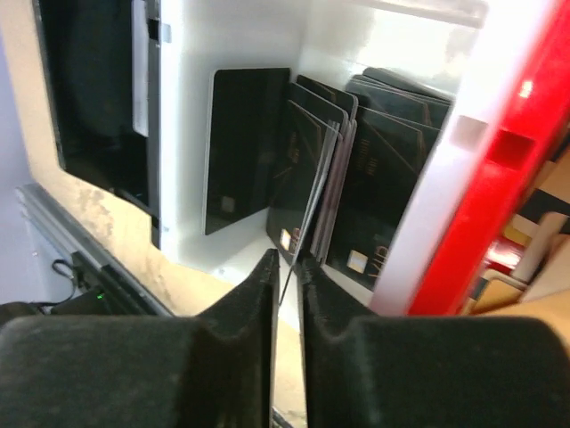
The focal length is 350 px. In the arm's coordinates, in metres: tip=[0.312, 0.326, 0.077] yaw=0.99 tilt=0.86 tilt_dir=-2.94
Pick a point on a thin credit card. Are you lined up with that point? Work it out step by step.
Thin credit card: pixel (312, 209)
Going straight down, the gripper lands at: (342, 227)
Error right in the image ≈ -0.015 m
Error up in the image ≈ 0.010 m
Image right, in the arm's axes = (cos(yaw), sin(yaw)) = (cos(0.99), sin(0.99)) = (0.549, 0.836)
Image up, in the arm's axes = (-sin(yaw), cos(yaw)) = (-0.836, 0.549)
Move = error right × image right + error up × image up = -0.015 × (0.549, 0.836) + 0.010 × (-0.836, 0.549) = (-0.017, -0.007) m
Goal = tip + move = (0.312, 0.326) + (-0.017, -0.007) = (0.295, 0.319) m
Length of the move = √((-0.017)² + (-0.007)²) = 0.018 m
Lined up (within 0.02 m)? 0.018 < 0.02, so yes
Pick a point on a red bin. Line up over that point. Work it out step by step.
Red bin: pixel (481, 196)
Going straight down, the gripper lands at: (342, 227)
Error right in the image ≈ 0.072 m
Error up in the image ≈ 0.043 m
Image right, in the arm's axes = (cos(yaw), sin(yaw)) = (cos(0.99), sin(0.99)) = (0.549, 0.836)
Image up, in the arm's axes = (-sin(yaw), cos(yaw)) = (-0.836, 0.549)
Move = error right × image right + error up × image up = 0.072 × (0.549, 0.836) + 0.043 × (-0.836, 0.549) = (0.004, 0.084) m
Goal = tip + move = (0.312, 0.326) + (0.004, 0.084) = (0.316, 0.410) m
Length of the move = √(0.004² + 0.084²) = 0.084 m
Already lined up (within 0.02 m)? 0.084 ≥ 0.02, so no
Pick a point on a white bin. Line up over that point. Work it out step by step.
White bin: pixel (186, 134)
Going straight down, the gripper lands at: (342, 227)
Error right in the image ≈ -0.045 m
Error up in the image ≈ 0.050 m
Image right, in the arm's axes = (cos(yaw), sin(yaw)) = (cos(0.99), sin(0.99)) = (0.549, 0.836)
Image up, in the arm's axes = (-sin(yaw), cos(yaw)) = (-0.836, 0.549)
Move = error right × image right + error up × image up = -0.045 × (0.549, 0.836) + 0.050 × (-0.836, 0.549) = (-0.067, -0.010) m
Goal = tip + move = (0.312, 0.326) + (-0.067, -0.010) = (0.245, 0.316) m
Length of the move = √((-0.067)² + (-0.010)²) = 0.068 m
Already lined up (within 0.02 m)? 0.068 ≥ 0.02, so no
